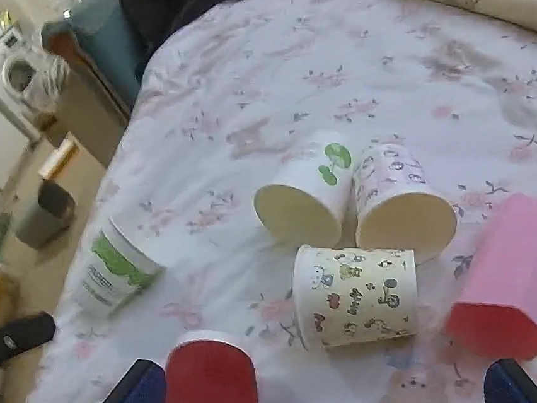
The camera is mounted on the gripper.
how wide is the cartoon cup located at <352, 295>, more than 1 inch?
Answer: yes
Tell me which of the pink cup located at <506, 306> and the cartoon cup located at <352, 295> sits nearer to the lens.
Answer: pink cup
